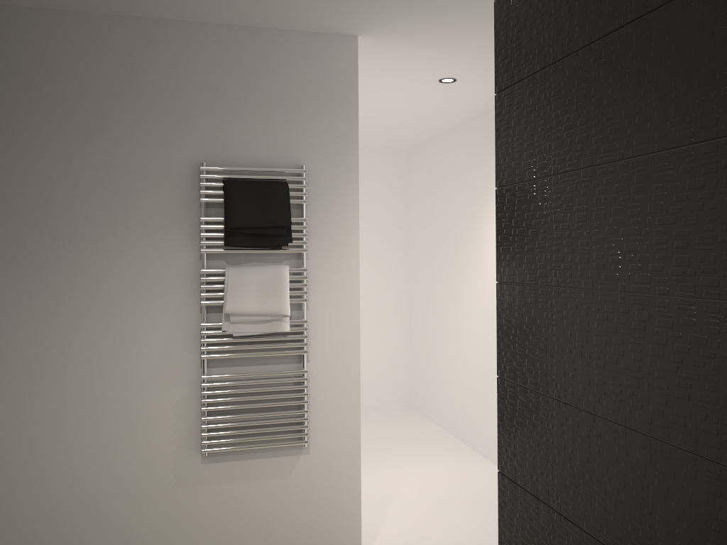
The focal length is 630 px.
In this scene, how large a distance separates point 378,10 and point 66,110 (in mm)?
1382

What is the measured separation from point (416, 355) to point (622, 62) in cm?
488

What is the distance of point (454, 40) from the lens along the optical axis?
3.05m

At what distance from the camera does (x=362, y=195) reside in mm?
6093

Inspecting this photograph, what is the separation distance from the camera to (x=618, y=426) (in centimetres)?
134

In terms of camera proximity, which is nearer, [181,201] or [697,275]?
[697,275]

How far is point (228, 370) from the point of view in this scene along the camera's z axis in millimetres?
2811

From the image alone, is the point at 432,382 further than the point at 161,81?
Yes

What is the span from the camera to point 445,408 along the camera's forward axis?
17.5 ft

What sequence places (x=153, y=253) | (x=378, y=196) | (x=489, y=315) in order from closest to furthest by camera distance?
(x=153, y=253), (x=489, y=315), (x=378, y=196)

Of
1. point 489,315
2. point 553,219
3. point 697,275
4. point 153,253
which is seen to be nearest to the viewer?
point 697,275

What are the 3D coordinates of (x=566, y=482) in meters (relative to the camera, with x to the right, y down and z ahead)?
(0.49, 0.56, 1.53)

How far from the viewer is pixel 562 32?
153 centimetres

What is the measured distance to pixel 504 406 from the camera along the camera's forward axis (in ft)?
6.00

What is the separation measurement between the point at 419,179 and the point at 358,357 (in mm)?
3207

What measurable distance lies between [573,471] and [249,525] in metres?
1.82

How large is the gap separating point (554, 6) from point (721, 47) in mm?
573

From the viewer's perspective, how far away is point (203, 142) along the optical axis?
2.79m

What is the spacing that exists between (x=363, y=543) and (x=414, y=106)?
9.18 ft

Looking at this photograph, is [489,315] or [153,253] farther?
[489,315]

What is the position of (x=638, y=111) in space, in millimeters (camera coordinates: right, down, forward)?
(558, -284, 1276)

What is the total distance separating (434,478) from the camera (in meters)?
4.20

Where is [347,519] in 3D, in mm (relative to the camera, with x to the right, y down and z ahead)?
(-75, 1254, 2951)
